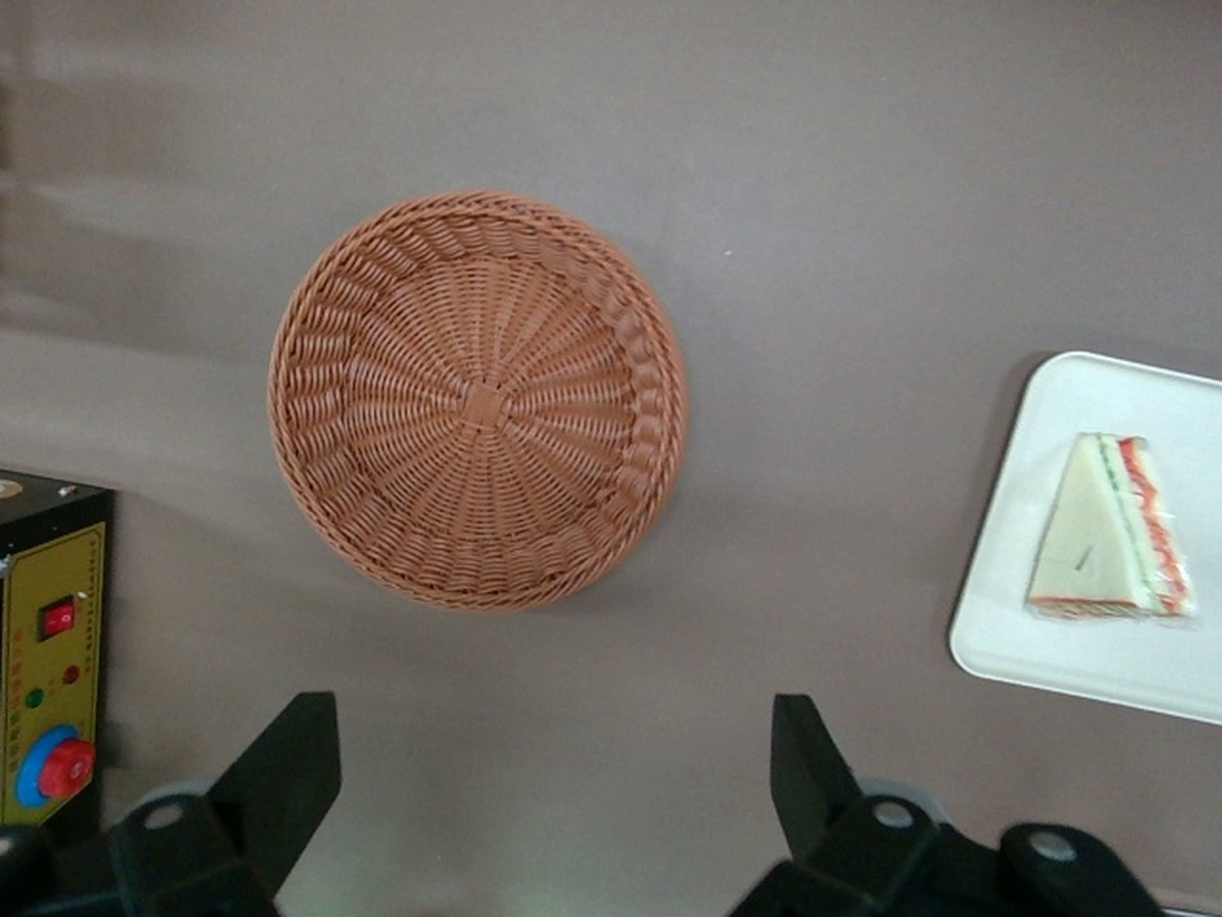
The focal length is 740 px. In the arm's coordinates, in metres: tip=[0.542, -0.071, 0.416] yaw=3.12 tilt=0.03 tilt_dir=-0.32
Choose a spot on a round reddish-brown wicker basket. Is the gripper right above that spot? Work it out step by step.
Round reddish-brown wicker basket: at (478, 386)
Spot straight below the gripper: (609, 454)
Offset right in the picture ≈ -0.097 m
Offset up in the picture ≈ 0.051 m
Picture right, in the arm's axes = (cos(yaw), sin(yaw)) = (cos(3.12), sin(3.12)) = (-1.000, 0.022)
Picture up, in the arm's axes = (-sin(yaw), cos(yaw)) = (-0.022, -1.000)
Move = offset right · picture right + offset up · picture up = -0.097 · (-1.000, 0.022) + 0.051 · (-0.022, -1.000) = (0.096, -0.053) m
New position = tip + move = (0.542, -0.071) + (0.096, -0.053) = (0.638, -0.124) m
Distance to move = √(0.096² + (-0.053)²) = 0.110 m
Lined up (within 0.02 m)? 0.110 ≥ 0.02, so no
